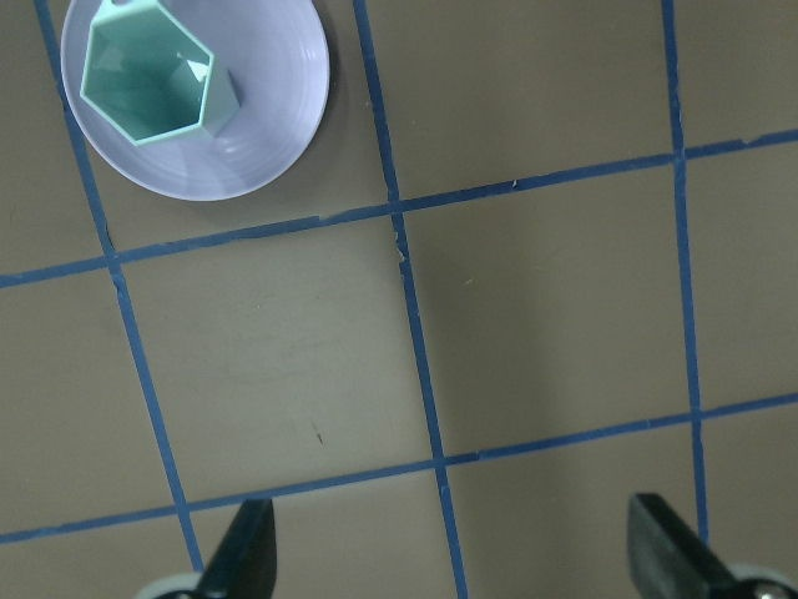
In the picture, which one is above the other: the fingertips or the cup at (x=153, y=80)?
The cup at (x=153, y=80).

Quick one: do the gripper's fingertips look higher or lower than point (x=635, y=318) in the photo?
Lower.

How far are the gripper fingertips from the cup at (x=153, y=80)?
410 millimeters.

